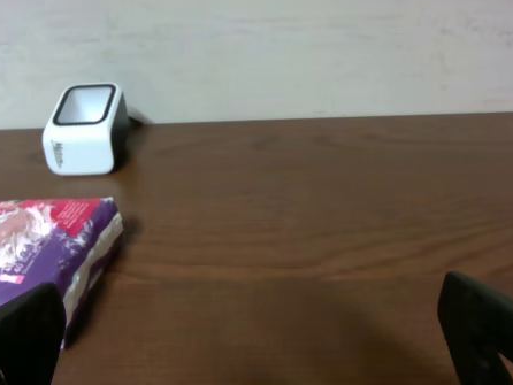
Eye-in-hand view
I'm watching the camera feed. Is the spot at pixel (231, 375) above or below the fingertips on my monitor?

Below

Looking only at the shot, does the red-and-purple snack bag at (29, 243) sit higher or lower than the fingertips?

Higher

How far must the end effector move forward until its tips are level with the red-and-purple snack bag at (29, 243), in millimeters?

156 millimeters

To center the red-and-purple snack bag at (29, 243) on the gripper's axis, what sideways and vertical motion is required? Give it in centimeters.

Left by 16.0 centimeters / down by 8.7 centimeters

